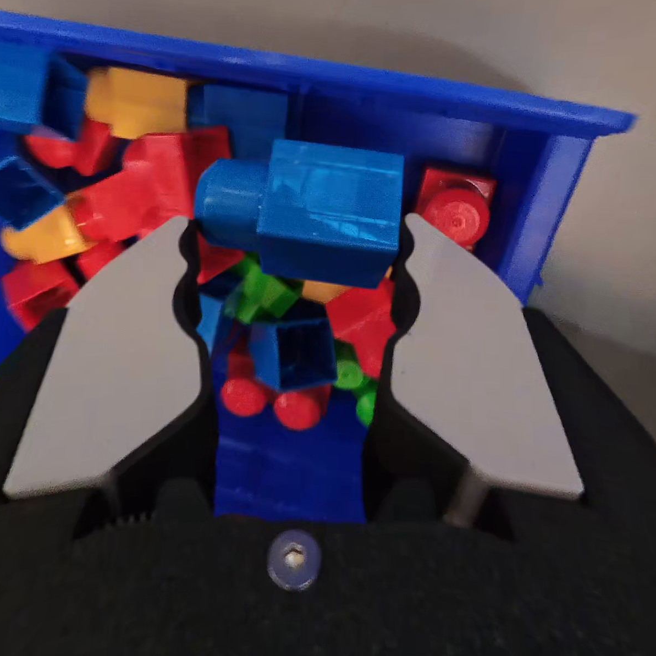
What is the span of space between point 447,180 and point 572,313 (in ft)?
0.34

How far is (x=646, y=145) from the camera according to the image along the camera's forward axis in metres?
0.19

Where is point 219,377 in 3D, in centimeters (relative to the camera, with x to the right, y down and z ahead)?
(-7.2, 2.8, 29.7)

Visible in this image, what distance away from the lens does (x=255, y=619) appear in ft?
0.16

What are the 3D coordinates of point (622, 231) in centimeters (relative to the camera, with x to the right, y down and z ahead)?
(13.9, -4.9, 21.4)

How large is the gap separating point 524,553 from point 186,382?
52mm

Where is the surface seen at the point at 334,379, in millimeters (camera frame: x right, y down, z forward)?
(2, 22, 221)

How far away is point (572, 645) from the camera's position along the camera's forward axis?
0.166 feet

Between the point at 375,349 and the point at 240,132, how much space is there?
0.11m

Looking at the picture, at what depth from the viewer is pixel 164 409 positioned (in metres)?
0.07

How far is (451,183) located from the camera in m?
0.20

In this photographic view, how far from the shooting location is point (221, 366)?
29.8 cm

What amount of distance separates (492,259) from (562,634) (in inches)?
6.23

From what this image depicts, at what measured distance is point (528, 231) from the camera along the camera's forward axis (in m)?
0.17

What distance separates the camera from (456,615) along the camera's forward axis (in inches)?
2.03

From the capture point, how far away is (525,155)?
0.17m
